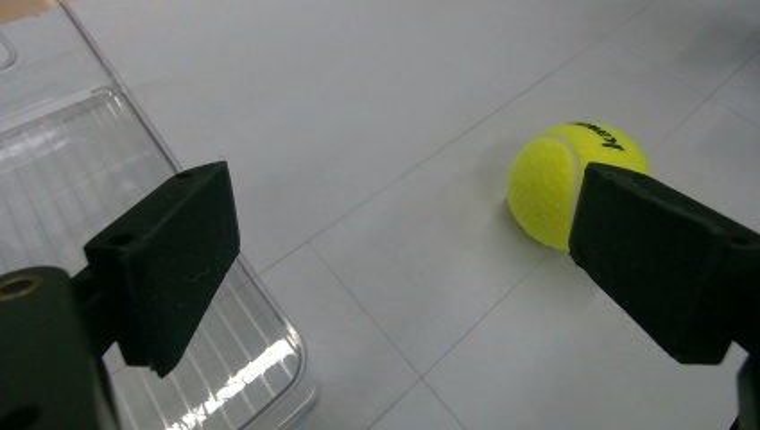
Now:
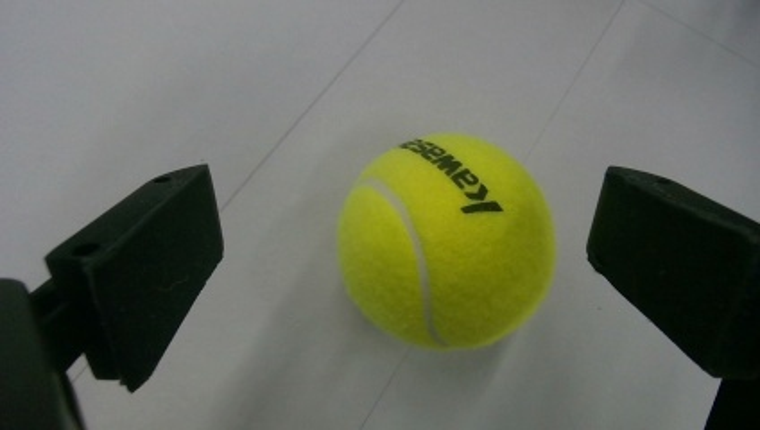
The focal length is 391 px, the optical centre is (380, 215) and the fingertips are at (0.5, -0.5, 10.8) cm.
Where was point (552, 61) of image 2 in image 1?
[648, 126]
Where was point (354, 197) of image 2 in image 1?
[532, 144]
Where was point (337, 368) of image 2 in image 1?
[487, 263]
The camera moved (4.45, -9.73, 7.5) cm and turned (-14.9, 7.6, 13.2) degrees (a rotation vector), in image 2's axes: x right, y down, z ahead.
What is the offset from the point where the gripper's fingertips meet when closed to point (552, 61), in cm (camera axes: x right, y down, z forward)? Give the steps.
In image 1: (648, 126)
Lens distortion: small
With the camera's turn undone = (648, 126) rotated by (14.9, -7.6, -13.2) degrees = (564, -36)
Shift in y = -36 - 61 = -97 px
Pixels from centre = -36 - 215 = -251 px
Depth = (focal length * move down - pixels from centre * move ahead) / shift = (391 * (-9.73) - (-251) * 7.5) / (-97) = (-3804.43 - (-1882.5)) / (-97) = -1921.93 / (-97) = 19.8 cm
Right of the camera = (x - centre x) * depth / focal length = (552 - 380) * 19.8 / 391 = 8.7 cm
Down from the camera = (y - centre y) * depth / focal length = (61 - 215) * 19.8 / 391 = -7.8 cm
Offset = (right, down, depth) - fingertips = (8.7, -7.8, 19.8) - (0.5, -0.5, 10.8) = (8.2, -7.3, 9.0) cm
Would the fingertips close on that exact spot? no
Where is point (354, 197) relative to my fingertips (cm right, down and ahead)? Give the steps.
In image 1: (532, 144)
Lens distortion: small
With the camera's turn undone = (532, 144) rotated by (14.9, -7.6, -13.2) degrees = (453, 7)
Shift in y = 7 - 197 = -190 px
Pixels from centre = 7 - 215 = -208 px
Depth = (focal length * move down - pixels from centre * move ahead) / shift = (391 * (-9.73) - (-208) * 7.5) / (-190) = (-3804.43 - (-1560)) / (-190) = -2244.43 / (-190) = 11.8 cm
Right of the camera = (x - centre x) * depth / focal length = (354 - 380) * 11.8 / 391 = -0.8 cm
Down from the camera = (y - centre y) * depth / focal length = (197 - 215) * 11.8 / 391 = -0.5 cm
Offset = (right, down, depth) - fingertips = (-0.8, -0.5, 11.8) - (0.5, -0.5, 10.8) = (-1.3, 0.0, 1.0) cm
Would the fingertips close on that exact spot? maybe
